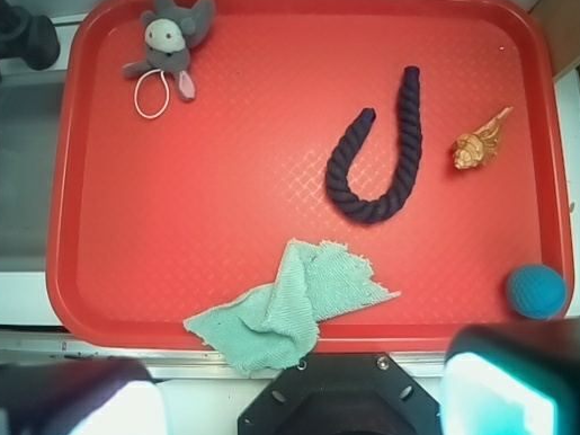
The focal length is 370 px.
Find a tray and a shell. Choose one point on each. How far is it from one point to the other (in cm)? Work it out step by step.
Tray: pixel (192, 236), depth ≈ 30.4 cm
Shell: pixel (478, 144), depth ≈ 28.6 cm
Offset across the image ≈ 23.9 cm
Depth offset = 30.4 - 28.6 = 1.8 cm
Total distance = sqrt(offset across the image^2 + depth offset^2) = sqrt(23.9^2 + 1.8^2) = 24.0 cm
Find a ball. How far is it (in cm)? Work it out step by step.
Pixel: (536, 289)
Edge pixels: (507, 291), (567, 291)
Size in the image = 567 - 507 = 60 px
True size ≈ 4.3 cm
Distance from the camera = focal length * true size / size in the image = 370 * 4.3 / 60 = 26.5 cm
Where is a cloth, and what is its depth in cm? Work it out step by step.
Pixel: (287, 305)
Edge pixels: (219, 352), (361, 257)
Size in the image = sqrt((361 - 219)^2 + (352 - 257)^2) = 171 px
True size ≈ 13.1 cm
Distance from the camera = focal length * true size / size in the image = 370 * 13.1 / 171 = 28.3 cm
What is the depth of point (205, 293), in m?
0.299
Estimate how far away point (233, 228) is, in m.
0.305
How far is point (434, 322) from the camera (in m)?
0.298
